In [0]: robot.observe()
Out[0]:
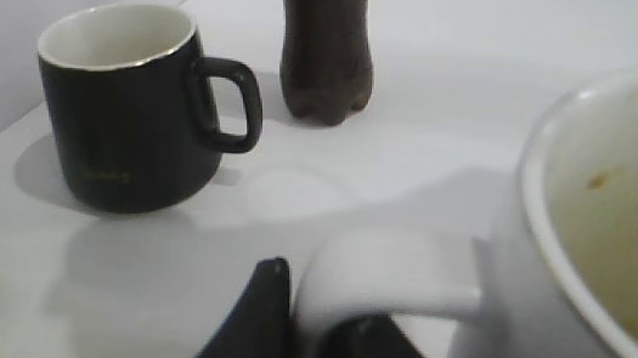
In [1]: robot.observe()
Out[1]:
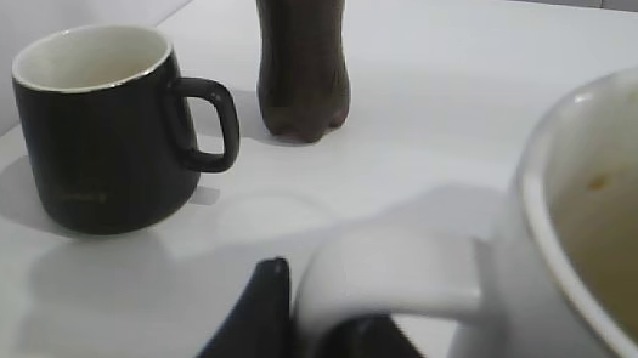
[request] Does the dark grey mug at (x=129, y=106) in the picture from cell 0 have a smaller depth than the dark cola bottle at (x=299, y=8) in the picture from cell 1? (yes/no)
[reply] yes
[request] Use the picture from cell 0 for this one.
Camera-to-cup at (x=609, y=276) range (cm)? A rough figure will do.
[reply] 13 centimetres
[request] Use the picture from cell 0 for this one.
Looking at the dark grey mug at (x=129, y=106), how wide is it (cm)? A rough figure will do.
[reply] 11 centimetres
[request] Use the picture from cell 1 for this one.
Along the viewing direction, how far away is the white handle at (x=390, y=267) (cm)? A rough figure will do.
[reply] 9 centimetres
